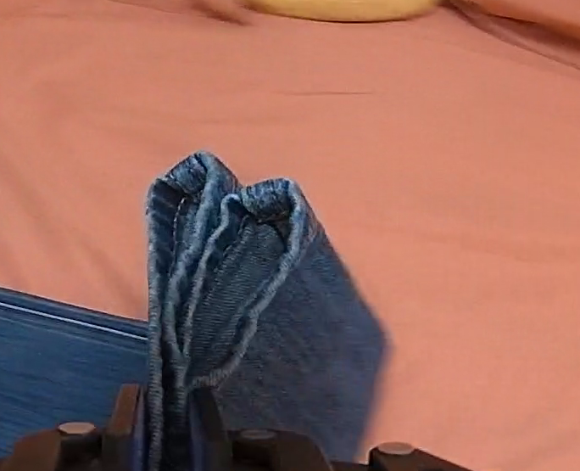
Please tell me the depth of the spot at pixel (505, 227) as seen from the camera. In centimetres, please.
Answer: roughly 48.3 cm
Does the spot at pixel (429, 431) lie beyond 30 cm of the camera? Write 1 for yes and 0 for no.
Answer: 1
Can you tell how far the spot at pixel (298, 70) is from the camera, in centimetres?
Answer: roughly 54.4 cm
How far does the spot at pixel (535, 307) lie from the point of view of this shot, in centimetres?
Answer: roughly 45.4 cm
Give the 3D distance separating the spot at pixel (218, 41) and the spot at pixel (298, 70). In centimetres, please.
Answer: roughly 8.0 cm
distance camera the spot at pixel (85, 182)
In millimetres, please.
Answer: roughly 485 mm
